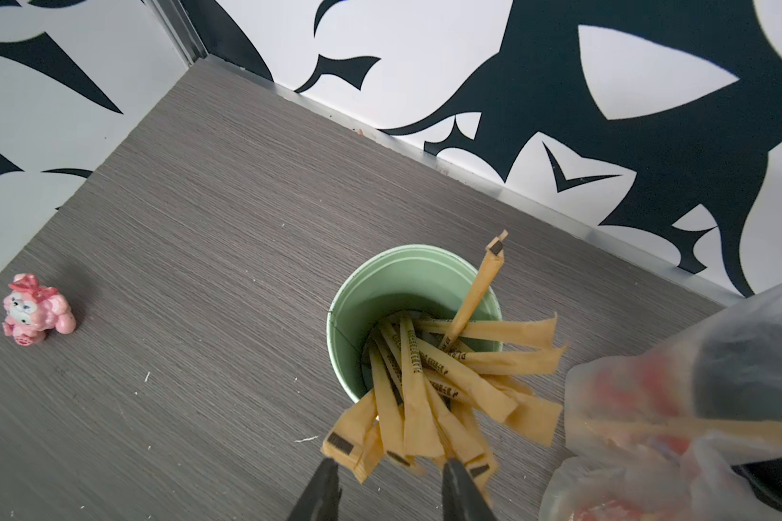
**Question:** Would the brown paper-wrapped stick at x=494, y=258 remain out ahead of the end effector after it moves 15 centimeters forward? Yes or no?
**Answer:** no

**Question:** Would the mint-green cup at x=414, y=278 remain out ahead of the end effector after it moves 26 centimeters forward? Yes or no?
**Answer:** no

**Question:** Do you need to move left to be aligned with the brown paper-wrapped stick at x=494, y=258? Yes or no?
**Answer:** no

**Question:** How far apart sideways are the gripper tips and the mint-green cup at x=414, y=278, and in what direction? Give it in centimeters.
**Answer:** right 1.2 centimeters

